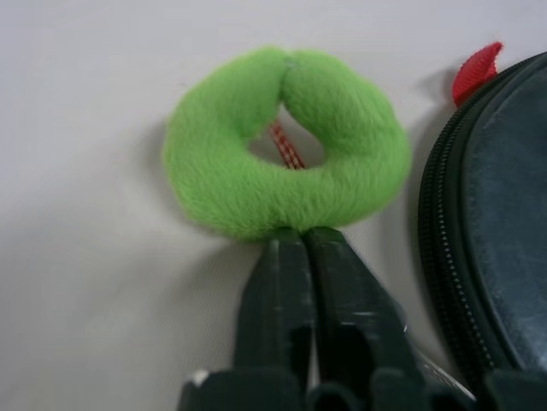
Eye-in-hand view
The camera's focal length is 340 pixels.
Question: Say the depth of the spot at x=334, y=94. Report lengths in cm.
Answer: 9.6

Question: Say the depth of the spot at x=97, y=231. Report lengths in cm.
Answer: 11.7

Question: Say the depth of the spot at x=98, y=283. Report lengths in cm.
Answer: 10.9

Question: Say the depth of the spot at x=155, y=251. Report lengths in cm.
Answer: 11.3

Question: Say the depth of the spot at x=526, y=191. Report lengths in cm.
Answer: 11.3

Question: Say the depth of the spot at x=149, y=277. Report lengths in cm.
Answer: 10.9

